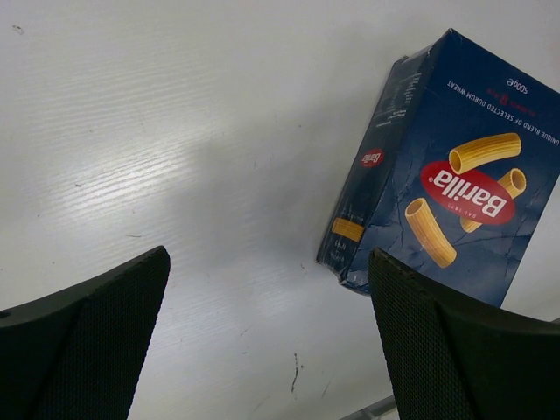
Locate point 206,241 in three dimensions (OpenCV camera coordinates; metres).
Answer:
(-0.062, 0.024, 0.291)

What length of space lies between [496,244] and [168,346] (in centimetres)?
28.4

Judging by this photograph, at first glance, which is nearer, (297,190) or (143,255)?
(143,255)

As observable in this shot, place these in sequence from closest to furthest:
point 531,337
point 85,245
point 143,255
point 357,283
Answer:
1. point 531,337
2. point 143,255
3. point 357,283
4. point 85,245

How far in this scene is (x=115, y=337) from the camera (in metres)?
0.10

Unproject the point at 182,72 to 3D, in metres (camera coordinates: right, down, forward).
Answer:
(-0.077, -0.111, 0.268)

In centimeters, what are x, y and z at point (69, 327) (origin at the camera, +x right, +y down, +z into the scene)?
(-4.9, 2.7, 7.9)

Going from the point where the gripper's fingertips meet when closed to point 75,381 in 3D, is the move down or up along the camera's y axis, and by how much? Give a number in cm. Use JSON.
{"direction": "down", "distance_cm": 2.4}

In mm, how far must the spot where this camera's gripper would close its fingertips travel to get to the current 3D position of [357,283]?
122

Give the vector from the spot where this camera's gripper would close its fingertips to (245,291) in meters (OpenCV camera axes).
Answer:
(-0.025, 0.053, 0.155)

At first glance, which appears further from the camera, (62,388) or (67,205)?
(67,205)

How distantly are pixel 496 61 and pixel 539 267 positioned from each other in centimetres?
24.6

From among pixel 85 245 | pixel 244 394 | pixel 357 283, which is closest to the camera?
pixel 357 283

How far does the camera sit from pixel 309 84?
29.1cm

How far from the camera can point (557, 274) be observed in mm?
380

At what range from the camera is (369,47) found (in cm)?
29.8

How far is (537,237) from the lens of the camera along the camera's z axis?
36.7 cm

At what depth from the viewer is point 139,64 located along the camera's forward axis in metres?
0.26

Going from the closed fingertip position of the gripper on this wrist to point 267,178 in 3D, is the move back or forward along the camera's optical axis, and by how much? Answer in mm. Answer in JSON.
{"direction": "forward", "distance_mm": 146}

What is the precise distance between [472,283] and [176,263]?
240 millimetres

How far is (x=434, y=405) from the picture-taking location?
8.4cm

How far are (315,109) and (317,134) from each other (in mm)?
21

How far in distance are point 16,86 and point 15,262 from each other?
0.431ft

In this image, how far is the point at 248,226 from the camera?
29.7 cm

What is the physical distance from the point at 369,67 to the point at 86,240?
0.28 m

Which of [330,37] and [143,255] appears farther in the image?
[330,37]

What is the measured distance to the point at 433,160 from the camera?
0.814 feet
